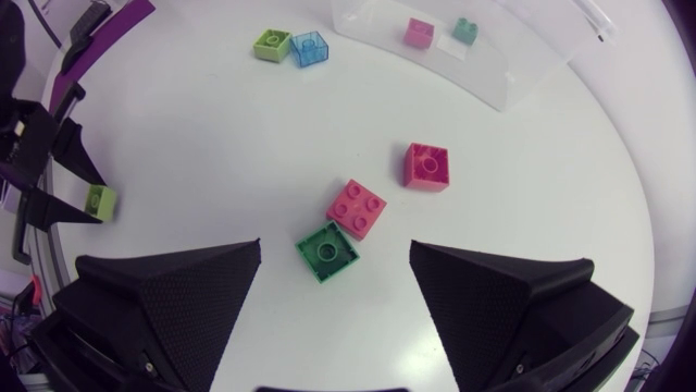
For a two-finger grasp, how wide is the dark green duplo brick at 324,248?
32 millimeters
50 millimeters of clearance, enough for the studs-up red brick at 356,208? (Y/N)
Y
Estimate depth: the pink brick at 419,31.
203 millimeters
